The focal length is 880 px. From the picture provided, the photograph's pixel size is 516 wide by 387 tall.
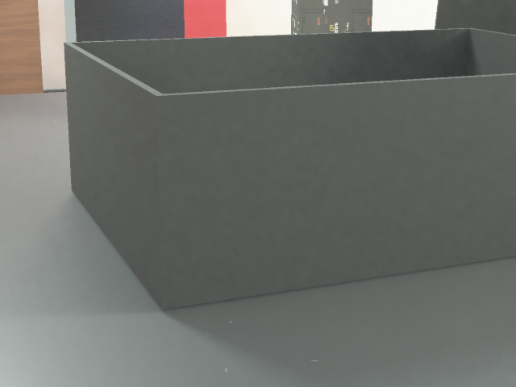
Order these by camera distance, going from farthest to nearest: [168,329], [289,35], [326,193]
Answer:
[289,35] > [326,193] > [168,329]

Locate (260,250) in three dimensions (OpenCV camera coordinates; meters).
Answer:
(0.002, 0.033, 0.507)

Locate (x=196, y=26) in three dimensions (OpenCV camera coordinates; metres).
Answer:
(-0.200, -0.543, 2.868)

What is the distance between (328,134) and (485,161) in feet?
0.372

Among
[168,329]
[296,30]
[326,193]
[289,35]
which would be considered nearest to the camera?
[168,329]

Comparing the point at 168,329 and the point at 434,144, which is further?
the point at 434,144

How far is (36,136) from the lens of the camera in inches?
36.37

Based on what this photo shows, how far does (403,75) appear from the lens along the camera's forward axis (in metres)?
0.809

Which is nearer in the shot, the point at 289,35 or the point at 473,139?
the point at 473,139

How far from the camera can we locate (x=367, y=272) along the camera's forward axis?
0.539 metres

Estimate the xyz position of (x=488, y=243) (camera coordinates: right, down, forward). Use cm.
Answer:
(14.9, 3.2, 57.0)

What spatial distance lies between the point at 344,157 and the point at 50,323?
18.9 centimetres

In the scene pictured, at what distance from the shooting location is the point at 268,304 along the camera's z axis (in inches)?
19.87

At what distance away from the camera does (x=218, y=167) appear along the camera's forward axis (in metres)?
0.483

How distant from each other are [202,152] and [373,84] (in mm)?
108

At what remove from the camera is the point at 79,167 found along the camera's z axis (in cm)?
68.1

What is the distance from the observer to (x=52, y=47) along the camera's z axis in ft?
12.190

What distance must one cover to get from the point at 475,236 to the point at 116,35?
1.643 meters

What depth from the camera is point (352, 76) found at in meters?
0.790

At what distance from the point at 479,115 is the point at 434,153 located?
0.037 metres

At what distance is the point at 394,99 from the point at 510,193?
11.1cm

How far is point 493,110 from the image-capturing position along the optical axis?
0.544 m
